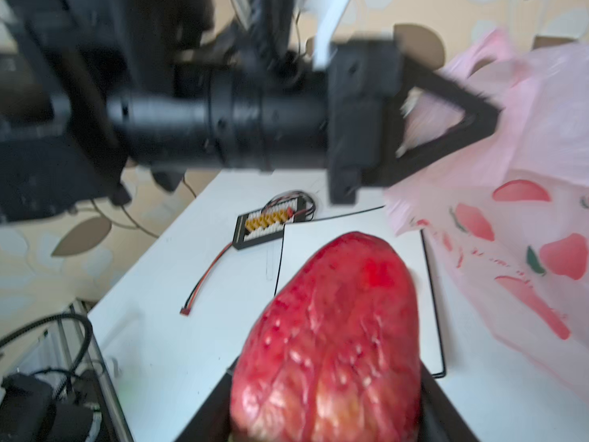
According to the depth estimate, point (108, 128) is 15 cm from the camera.
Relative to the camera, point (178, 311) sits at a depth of 49 cm.
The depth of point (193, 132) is 15 cm.
